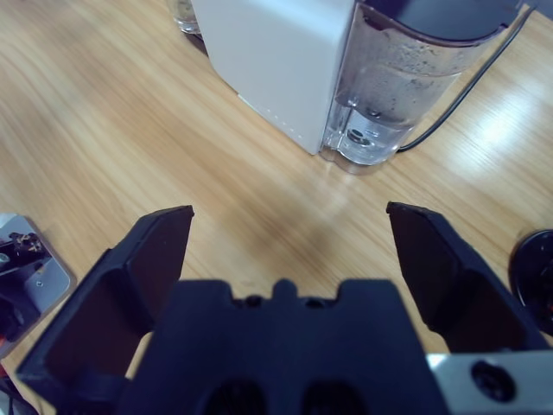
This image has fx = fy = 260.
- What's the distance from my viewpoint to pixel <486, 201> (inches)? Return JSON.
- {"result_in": 11.0}
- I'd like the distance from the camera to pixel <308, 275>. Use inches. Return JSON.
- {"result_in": 10.3}
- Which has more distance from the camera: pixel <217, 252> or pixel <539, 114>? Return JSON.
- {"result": "pixel <539, 114>"}
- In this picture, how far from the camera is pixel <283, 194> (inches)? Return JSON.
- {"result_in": 11.2}
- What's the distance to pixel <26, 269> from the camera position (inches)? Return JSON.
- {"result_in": 9.8}
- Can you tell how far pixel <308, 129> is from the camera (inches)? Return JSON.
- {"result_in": 10.2}
